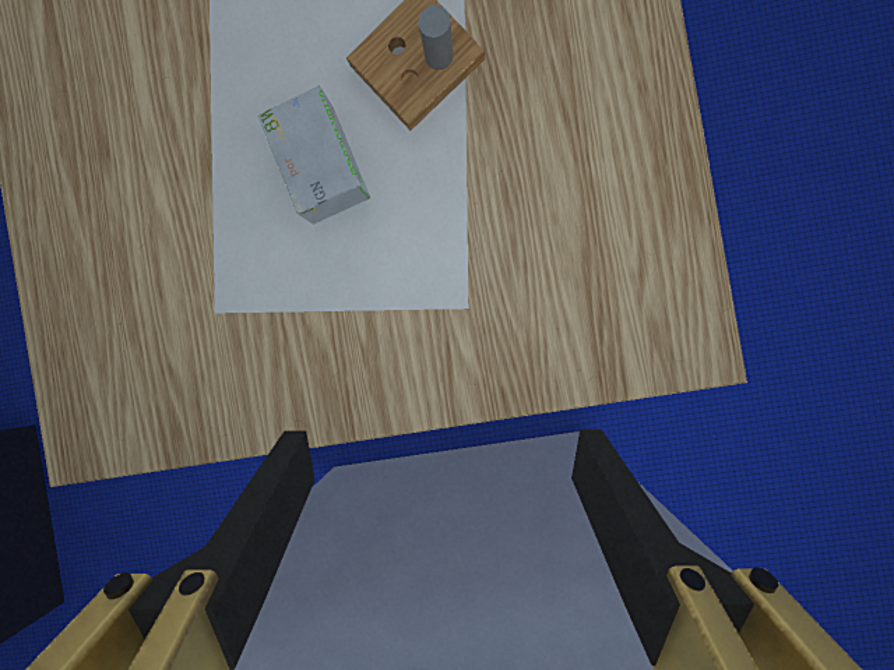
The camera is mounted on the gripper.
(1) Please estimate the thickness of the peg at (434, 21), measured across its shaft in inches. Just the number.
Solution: 1
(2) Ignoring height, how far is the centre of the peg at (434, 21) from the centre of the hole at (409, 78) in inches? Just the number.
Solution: 1
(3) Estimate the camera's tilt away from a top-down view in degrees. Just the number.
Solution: 5
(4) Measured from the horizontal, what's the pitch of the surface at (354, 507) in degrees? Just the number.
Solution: 90
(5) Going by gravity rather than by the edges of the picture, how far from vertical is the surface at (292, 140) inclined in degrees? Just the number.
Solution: 90
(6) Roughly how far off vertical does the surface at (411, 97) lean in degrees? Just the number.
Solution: 90
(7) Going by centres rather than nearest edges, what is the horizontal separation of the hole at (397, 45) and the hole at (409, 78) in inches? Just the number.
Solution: 1
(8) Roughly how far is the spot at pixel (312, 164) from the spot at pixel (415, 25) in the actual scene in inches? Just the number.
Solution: 6
